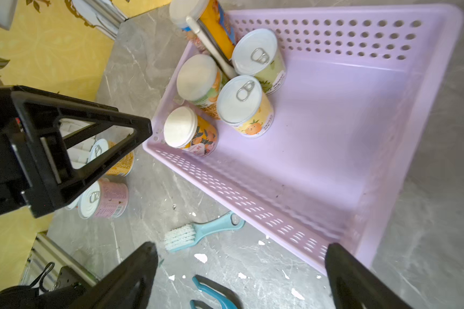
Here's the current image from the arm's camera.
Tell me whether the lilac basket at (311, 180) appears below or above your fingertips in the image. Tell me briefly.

In the image, the lilac basket at (311, 180) is above the fingertips.

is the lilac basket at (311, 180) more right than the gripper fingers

Yes.

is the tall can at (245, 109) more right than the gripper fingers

Yes.

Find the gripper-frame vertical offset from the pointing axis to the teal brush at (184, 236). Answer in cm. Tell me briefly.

It's 18.0 cm down in the gripper's frame.

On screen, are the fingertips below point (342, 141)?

Yes.

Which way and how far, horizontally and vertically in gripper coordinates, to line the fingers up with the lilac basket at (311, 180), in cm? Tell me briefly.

Move 10.5 cm right and 6.5 cm down.

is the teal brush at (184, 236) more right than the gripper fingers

No.

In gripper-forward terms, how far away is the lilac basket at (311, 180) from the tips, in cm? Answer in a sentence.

The fingertips would come level with the lilac basket at (311, 180) after a forward move of 15.1 cm.

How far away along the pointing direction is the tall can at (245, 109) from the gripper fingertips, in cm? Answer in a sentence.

The axial distance from the jaws to the tall can at (245, 109) is 19.9 cm.

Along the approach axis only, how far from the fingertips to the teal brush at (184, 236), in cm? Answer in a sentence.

Depth-wise, along the approach, the teal brush at (184, 236) lies in front of the fingers by 15.5 cm.

